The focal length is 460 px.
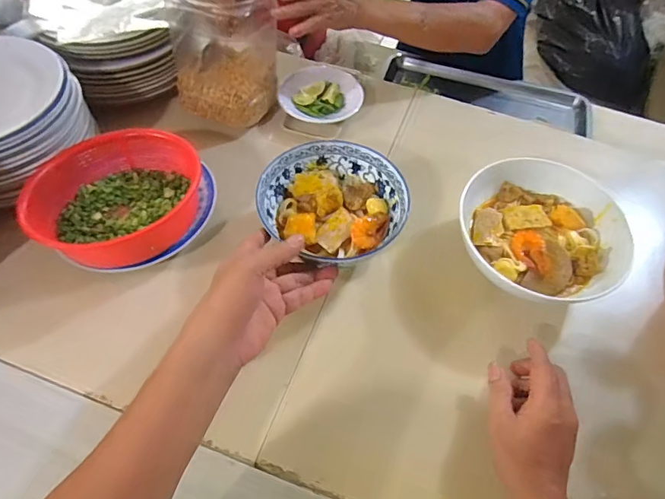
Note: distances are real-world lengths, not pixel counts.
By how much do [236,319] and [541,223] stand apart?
1.235ft

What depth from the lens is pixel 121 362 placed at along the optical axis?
0.517 m

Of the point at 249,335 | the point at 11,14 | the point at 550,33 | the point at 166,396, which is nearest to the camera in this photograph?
the point at 166,396

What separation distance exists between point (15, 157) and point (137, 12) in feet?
0.829

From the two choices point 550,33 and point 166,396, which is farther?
point 550,33

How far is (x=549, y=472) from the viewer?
38.7cm

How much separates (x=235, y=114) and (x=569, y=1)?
2.232m

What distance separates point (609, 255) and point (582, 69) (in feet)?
6.514

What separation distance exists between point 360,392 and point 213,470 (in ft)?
0.527

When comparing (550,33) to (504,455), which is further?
(550,33)

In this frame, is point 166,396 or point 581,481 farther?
point 581,481

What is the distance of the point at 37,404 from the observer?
46.1 centimetres

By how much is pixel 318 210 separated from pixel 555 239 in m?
0.287

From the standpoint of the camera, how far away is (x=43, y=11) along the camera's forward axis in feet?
2.073

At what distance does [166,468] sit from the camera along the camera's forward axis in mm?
345

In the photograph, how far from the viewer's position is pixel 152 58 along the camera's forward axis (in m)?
0.657

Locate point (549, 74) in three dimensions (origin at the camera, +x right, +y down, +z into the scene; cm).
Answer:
(112.4, -90.1, 232.1)

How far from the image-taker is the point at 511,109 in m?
1.087

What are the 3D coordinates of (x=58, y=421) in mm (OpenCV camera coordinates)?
(-264, 166, 450)

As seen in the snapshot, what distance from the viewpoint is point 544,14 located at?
2316mm

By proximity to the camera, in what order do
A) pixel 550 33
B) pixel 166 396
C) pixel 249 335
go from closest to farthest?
pixel 166 396
pixel 249 335
pixel 550 33

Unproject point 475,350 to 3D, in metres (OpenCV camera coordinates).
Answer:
(0.161, 0.114, 0.509)

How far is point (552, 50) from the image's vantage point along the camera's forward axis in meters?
2.265
